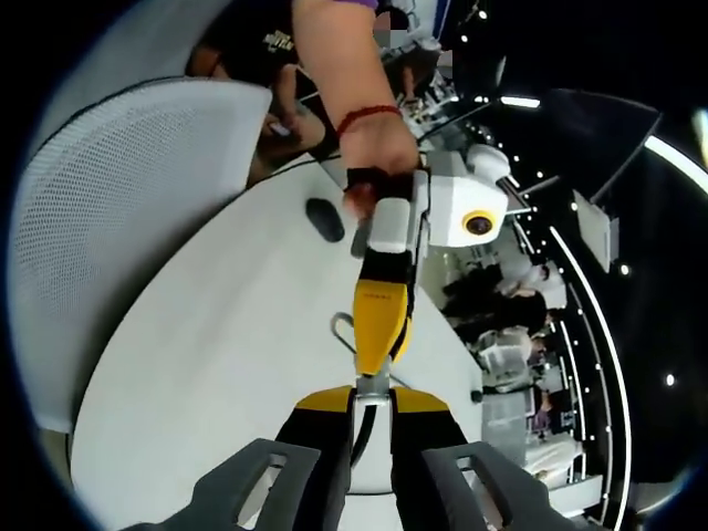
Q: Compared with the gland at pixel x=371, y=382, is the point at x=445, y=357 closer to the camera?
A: nope
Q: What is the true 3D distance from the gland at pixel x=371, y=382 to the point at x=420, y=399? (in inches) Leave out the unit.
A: 1.1
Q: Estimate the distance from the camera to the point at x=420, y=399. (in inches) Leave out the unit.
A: 3.6
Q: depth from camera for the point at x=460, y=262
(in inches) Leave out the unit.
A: 173.3
